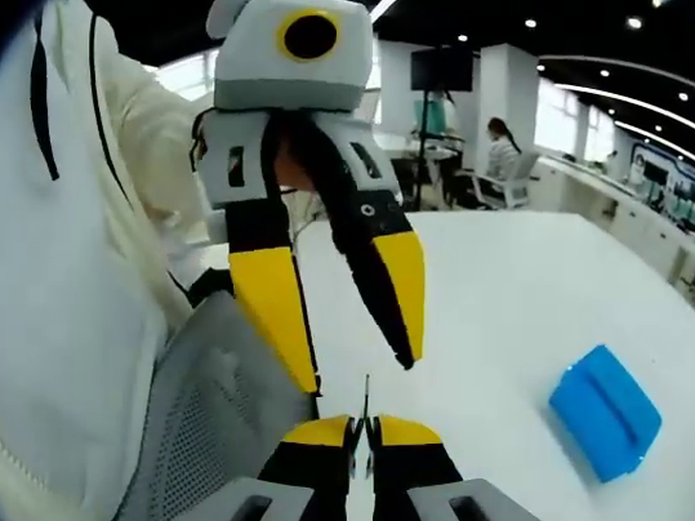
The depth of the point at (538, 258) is 55 centimetres.
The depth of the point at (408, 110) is 415 centimetres.
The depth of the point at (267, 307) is 8 centimetres.
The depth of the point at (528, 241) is 62 centimetres.
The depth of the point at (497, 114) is 332 centimetres.
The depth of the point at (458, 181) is 231 centimetres.
